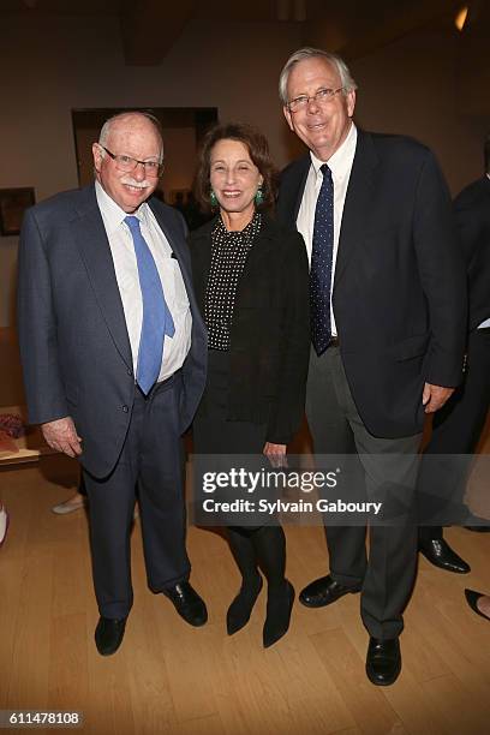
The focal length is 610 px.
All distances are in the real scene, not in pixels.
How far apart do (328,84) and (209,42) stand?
6.49m

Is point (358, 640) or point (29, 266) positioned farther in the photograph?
point (358, 640)

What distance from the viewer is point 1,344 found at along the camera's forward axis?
7539 millimetres

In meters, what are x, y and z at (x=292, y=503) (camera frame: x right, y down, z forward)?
(0.27, 0.77, 3.47)

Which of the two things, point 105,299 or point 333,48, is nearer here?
point 105,299

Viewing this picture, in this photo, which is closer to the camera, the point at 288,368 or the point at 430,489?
the point at 288,368

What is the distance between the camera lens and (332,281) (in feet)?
6.81

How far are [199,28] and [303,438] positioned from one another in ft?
18.8

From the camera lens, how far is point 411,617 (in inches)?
99.4

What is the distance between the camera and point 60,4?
6730 millimetres

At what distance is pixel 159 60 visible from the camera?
24.0 feet

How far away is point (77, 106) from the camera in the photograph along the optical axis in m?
7.49

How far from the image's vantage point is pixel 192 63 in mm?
7645

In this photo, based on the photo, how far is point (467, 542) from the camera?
3.01 metres

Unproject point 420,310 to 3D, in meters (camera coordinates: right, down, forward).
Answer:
(0.59, -0.19, 2.05)

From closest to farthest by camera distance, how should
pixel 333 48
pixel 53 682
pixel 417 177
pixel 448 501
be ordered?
1. pixel 417 177
2. pixel 53 682
3. pixel 448 501
4. pixel 333 48

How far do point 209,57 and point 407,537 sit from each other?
715cm

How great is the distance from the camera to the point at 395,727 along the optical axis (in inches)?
79.0

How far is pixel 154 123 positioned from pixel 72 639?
1.99m

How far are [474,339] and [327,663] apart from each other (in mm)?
1486

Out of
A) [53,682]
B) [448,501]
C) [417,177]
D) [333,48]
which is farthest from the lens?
[333,48]

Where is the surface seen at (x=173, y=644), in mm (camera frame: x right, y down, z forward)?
(-283, 1096, 2432)

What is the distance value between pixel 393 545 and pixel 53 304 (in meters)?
1.44
